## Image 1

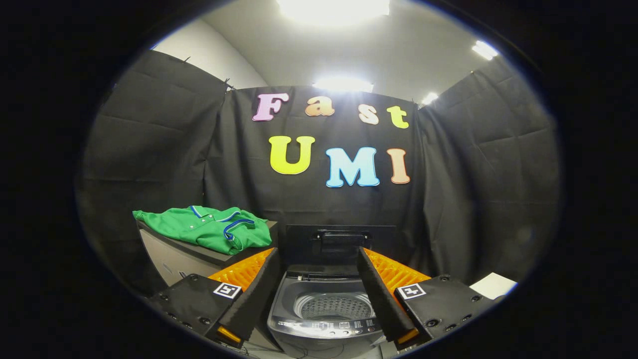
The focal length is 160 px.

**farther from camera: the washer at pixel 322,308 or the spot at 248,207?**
the spot at 248,207

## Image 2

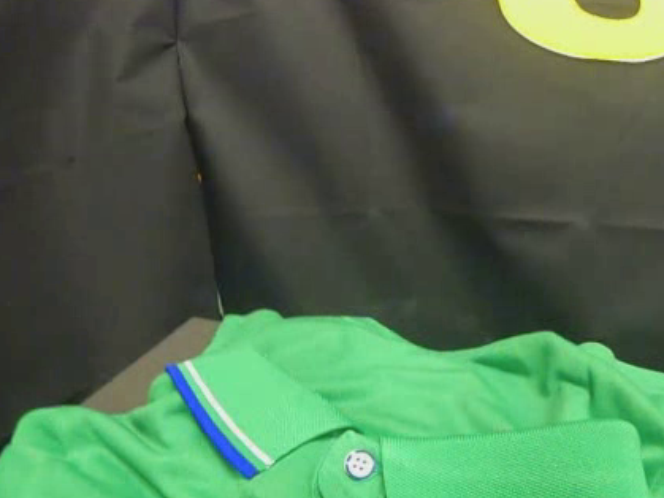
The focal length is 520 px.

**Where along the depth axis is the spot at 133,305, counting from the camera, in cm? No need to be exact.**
73 centimeters

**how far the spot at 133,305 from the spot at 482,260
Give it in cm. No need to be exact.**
53 centimeters

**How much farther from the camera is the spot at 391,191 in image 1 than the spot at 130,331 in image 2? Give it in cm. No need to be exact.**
35 centimeters

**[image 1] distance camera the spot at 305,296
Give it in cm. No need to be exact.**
47 centimeters

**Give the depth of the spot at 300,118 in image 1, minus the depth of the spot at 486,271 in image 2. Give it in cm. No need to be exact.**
37 centimeters

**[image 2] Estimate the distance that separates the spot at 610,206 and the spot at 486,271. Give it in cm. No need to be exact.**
23 centimeters

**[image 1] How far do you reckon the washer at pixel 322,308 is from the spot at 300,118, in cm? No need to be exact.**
133 centimeters

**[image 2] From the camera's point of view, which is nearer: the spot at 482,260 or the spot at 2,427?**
the spot at 2,427

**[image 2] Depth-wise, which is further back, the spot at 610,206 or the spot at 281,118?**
the spot at 281,118

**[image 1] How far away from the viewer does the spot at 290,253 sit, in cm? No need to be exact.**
49 centimeters

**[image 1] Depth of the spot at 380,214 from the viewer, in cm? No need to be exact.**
106 centimeters

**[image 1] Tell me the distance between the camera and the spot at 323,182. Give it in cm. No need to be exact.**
108 centimeters

